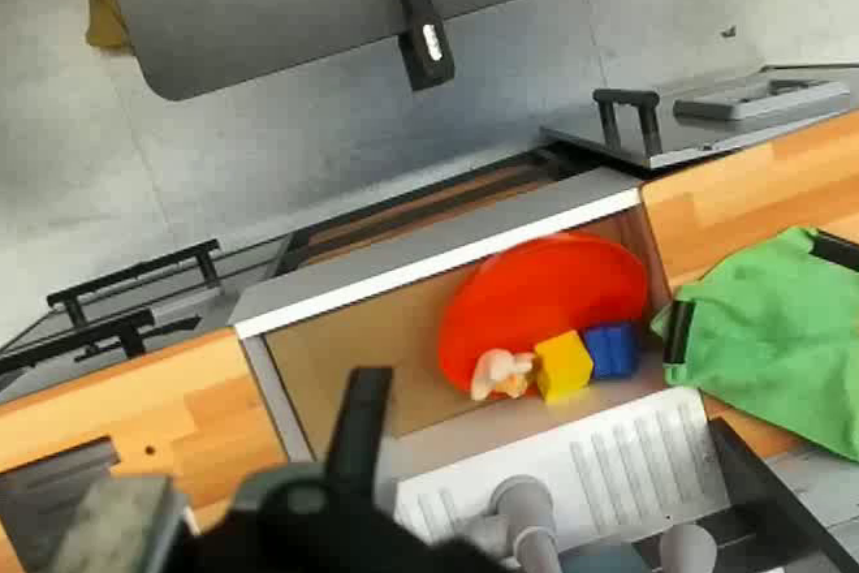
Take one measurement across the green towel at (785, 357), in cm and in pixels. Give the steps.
Real size ≈ 13.9 cm
Endpoints: (761, 416), (826, 260)
Size in pixels = √((826 − 761)² + (416 − 260)²) = 169 px
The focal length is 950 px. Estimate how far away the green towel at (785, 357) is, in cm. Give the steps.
Depth = focal length × real size ÷ size in pixels = 950 × 13.9 ÷ 169 = 78.1 cm
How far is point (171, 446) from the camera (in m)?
0.74
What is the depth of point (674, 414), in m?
0.78
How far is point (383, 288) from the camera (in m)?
0.79
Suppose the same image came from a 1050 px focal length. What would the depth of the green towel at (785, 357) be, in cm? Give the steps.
Depth = focal length × real size ÷ size in pixels = 1050 × 13.9 ÷ 169 = 86.4 cm
